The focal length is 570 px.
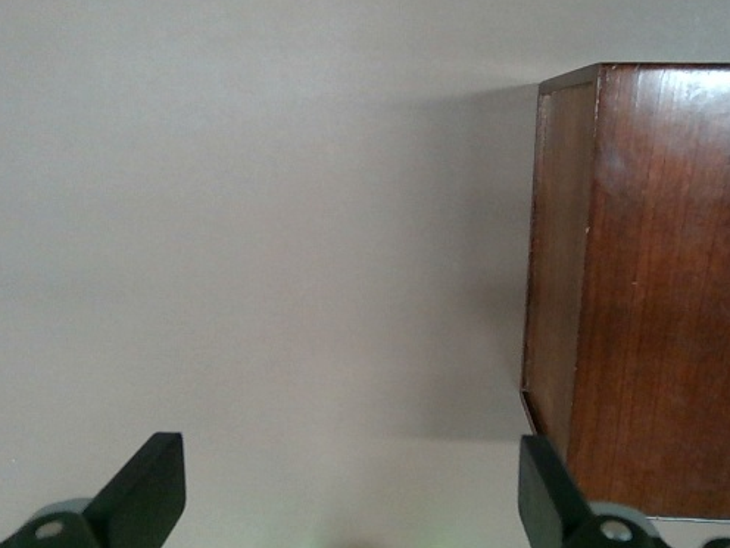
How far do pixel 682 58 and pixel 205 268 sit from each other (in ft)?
1.814

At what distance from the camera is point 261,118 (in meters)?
0.608

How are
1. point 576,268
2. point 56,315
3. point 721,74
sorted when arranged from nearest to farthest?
1. point 721,74
2. point 576,268
3. point 56,315

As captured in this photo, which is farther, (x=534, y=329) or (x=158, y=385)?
(x=158, y=385)

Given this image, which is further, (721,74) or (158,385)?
(158,385)

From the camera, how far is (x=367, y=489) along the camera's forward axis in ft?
2.325

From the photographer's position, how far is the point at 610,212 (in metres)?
0.390

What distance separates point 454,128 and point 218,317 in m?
0.341

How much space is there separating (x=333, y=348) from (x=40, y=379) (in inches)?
14.43

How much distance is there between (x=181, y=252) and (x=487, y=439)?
0.416 m

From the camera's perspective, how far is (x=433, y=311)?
64.1cm

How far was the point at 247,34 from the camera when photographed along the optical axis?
587 millimetres

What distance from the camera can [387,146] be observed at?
601mm

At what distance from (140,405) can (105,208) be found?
0.796ft

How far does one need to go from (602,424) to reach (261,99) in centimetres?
45.2

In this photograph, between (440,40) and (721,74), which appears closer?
(721,74)

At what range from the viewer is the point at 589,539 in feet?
0.346

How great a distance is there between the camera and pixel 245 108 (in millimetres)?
607

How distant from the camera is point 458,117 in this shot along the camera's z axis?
1.919 ft

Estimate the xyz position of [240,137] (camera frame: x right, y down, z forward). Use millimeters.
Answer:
(-134, -147, 615)

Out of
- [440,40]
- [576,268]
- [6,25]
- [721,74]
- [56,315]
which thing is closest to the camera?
[721,74]

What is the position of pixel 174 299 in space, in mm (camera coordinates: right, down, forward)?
(-220, 29, 671)

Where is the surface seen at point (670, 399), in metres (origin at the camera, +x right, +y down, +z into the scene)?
(0.228, 0.094, 0.419)
